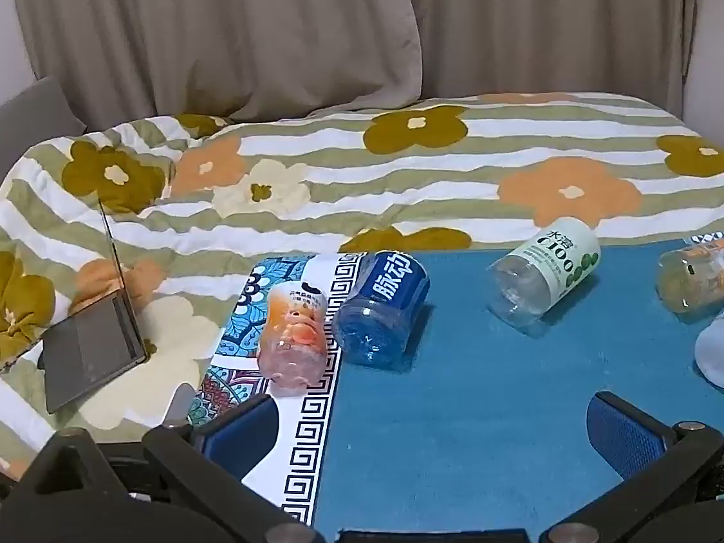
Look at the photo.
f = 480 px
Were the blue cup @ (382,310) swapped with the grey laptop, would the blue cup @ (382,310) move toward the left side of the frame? yes
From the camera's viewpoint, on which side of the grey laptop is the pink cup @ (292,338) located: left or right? right
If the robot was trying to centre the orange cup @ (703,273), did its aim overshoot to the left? yes
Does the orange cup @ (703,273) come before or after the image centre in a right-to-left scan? before
